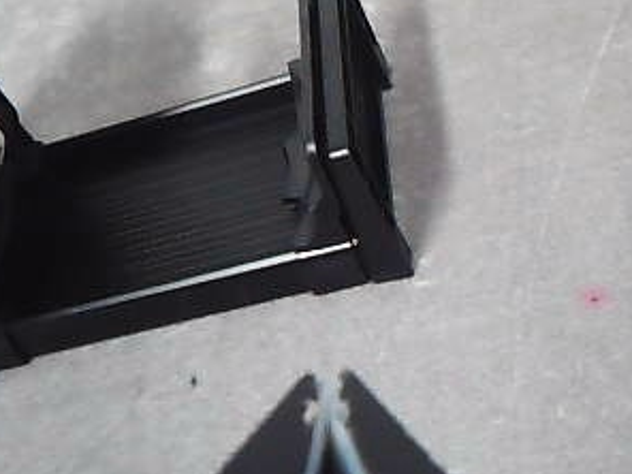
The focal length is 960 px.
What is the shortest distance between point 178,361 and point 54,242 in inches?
3.99

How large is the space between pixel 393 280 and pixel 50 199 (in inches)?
7.40

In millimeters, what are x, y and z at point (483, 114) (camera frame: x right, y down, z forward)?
(73, -53, 414)

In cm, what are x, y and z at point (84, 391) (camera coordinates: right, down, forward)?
(-9.7, 6.5, 40.8)

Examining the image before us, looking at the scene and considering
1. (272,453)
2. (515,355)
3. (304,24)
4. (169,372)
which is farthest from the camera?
(169,372)

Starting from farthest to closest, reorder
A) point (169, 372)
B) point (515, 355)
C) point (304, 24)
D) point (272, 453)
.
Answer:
point (169, 372) → point (304, 24) → point (515, 355) → point (272, 453)

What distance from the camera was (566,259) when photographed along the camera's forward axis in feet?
1.182

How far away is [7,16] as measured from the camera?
1.951 ft

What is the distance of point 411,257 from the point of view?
0.386m

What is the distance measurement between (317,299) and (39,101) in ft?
0.768

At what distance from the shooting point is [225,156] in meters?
0.450

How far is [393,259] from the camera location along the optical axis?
14.68 inches

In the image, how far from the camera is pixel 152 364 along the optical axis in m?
0.403

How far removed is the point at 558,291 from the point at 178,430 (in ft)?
0.511

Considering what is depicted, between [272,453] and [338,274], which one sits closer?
[272,453]

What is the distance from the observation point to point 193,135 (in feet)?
1.521

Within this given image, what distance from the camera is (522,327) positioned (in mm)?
351

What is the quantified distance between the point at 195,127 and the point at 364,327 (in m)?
0.146

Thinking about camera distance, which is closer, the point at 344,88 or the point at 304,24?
the point at 344,88

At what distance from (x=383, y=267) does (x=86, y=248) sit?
150 millimetres

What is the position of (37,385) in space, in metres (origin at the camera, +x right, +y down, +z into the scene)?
(-0.120, 0.064, 0.418)

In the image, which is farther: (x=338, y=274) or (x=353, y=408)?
(x=338, y=274)

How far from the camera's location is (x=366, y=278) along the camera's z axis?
0.384 metres
